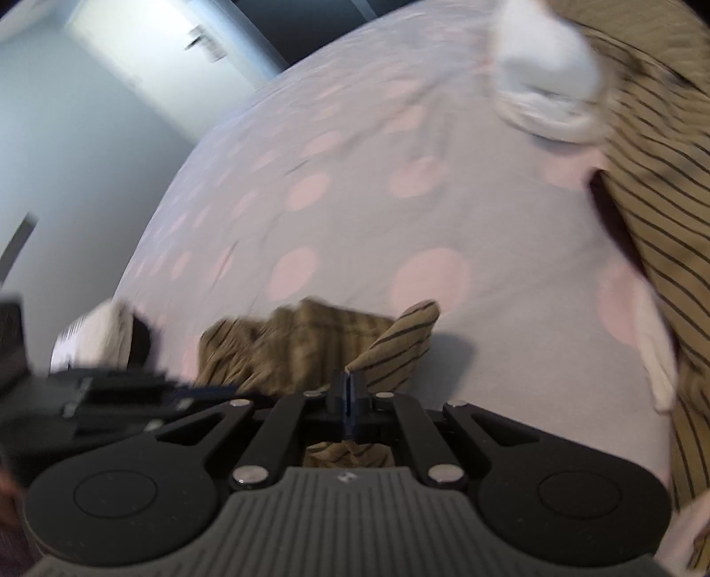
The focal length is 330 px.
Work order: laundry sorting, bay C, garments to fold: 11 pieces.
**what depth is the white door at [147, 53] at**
1601 millimetres

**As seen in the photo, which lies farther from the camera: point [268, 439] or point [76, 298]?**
Point [76, 298]

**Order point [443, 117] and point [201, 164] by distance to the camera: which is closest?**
Point [443, 117]

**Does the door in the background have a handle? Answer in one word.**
Yes

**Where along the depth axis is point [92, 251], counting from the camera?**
1487 millimetres

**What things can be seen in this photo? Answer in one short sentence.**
A black gripper, striped brown cloth, a spotted sheet, white bundled items and a white door are in view.

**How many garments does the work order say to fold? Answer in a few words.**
11 pieces

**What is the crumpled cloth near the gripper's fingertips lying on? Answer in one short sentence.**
It is lying on a pale sheet with pink dots.

